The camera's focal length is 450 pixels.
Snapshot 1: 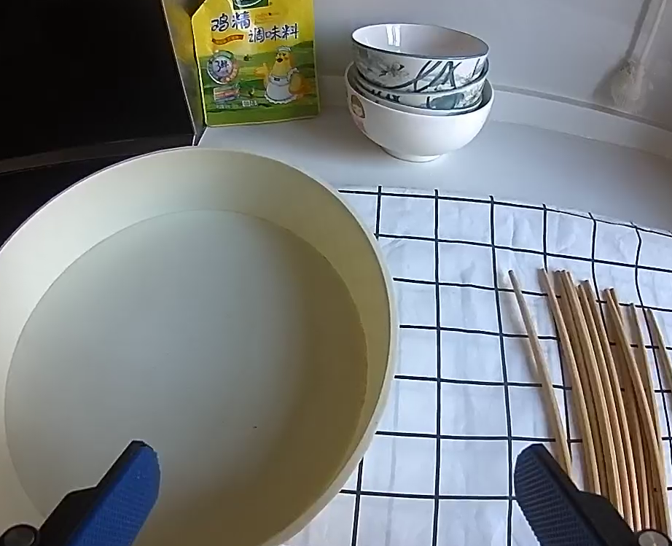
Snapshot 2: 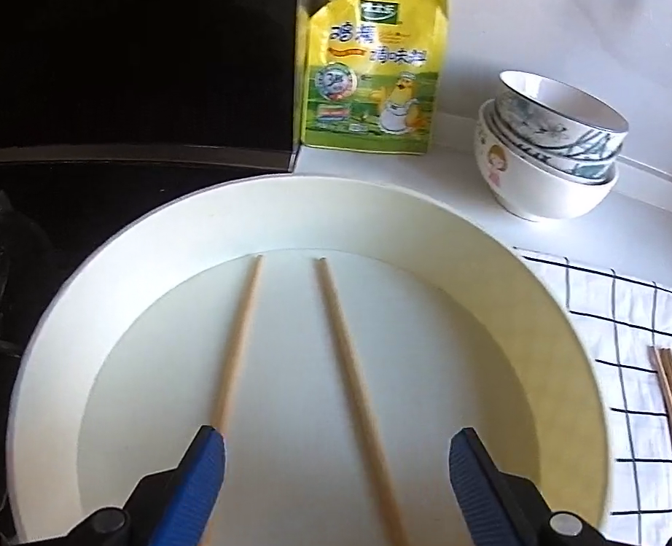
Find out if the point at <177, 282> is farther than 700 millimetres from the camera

nope

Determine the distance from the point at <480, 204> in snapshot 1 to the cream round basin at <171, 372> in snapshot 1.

271 millimetres

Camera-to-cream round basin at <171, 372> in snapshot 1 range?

264 millimetres

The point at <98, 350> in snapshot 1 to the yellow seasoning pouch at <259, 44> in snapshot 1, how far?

332 millimetres

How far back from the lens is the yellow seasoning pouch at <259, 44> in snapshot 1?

416 millimetres

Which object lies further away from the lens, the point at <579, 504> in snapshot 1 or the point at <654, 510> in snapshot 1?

the point at <654, 510> in snapshot 1

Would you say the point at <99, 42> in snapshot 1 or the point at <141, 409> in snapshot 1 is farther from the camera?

the point at <99, 42> in snapshot 1

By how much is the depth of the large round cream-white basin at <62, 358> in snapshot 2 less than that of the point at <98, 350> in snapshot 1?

73 millimetres

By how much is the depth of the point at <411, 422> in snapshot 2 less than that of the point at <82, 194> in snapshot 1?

67 millimetres

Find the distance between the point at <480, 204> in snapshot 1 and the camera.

357 millimetres

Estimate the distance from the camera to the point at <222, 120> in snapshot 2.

381 millimetres

